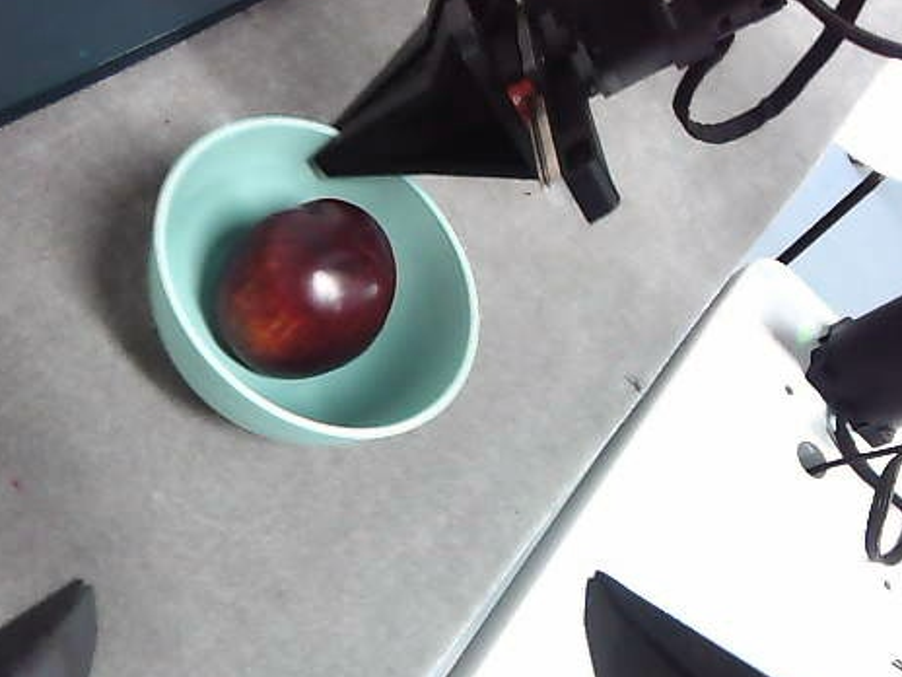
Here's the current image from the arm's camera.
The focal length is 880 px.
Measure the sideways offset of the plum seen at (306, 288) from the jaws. Left 0.013 m.
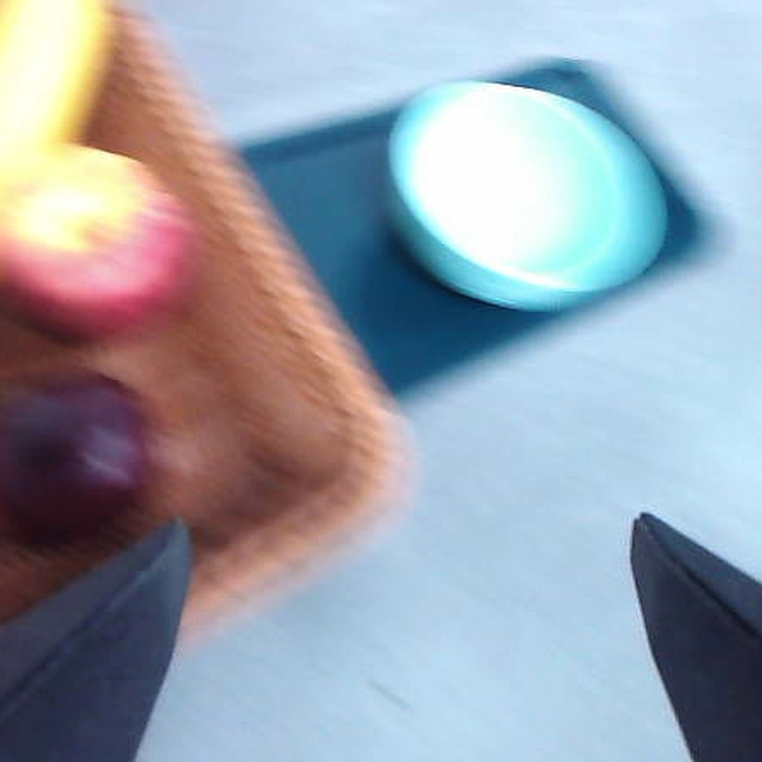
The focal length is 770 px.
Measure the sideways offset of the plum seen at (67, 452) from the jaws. Left 0.107 m.
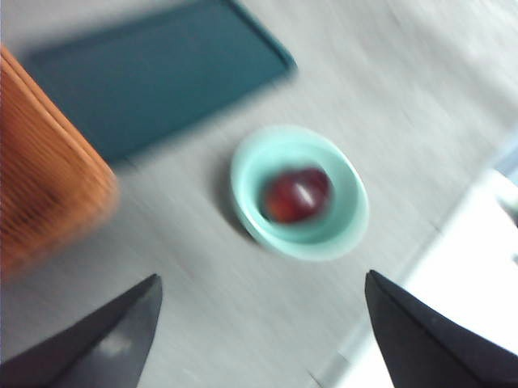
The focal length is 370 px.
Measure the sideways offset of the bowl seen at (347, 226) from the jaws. Right 0.071 m.
